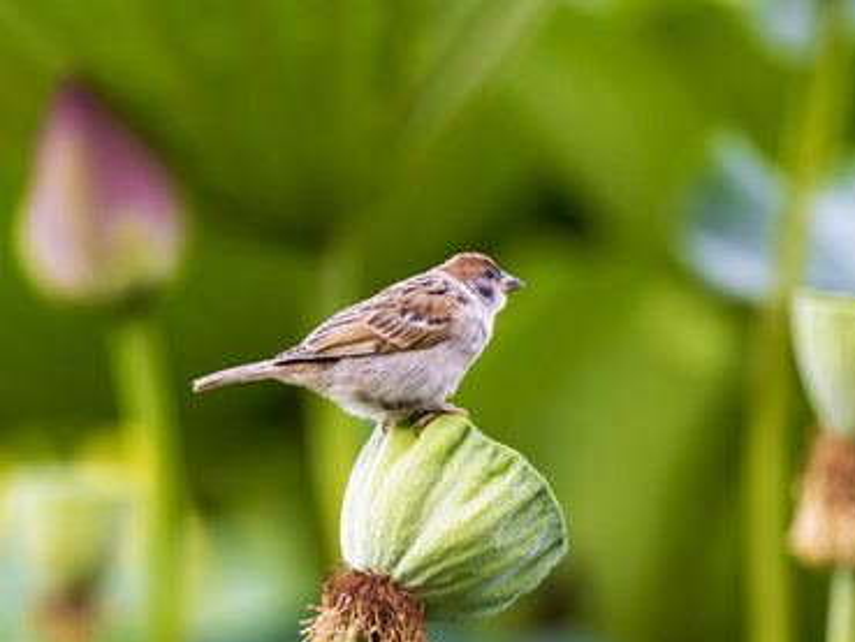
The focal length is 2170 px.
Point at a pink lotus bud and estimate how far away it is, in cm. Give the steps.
Location: (96, 207)
Endpoints: (70, 82), (117, 300)
Apparent size = √((117 − 70)² + (300 − 82)²) = 223 px
True size ≈ 11.5 cm
Depth = focal length × true size ÷ apparent size = 2170 × 11.5 ÷ 223 = 111.9 cm
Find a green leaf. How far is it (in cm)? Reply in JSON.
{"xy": [846, 232], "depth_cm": 141.5}
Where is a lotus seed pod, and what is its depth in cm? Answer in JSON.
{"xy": [429, 550], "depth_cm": 76.2}
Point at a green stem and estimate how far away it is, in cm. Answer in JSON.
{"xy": [161, 485], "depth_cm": 117.3}
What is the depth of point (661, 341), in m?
1.71
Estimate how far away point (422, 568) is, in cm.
76.4
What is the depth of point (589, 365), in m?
1.78
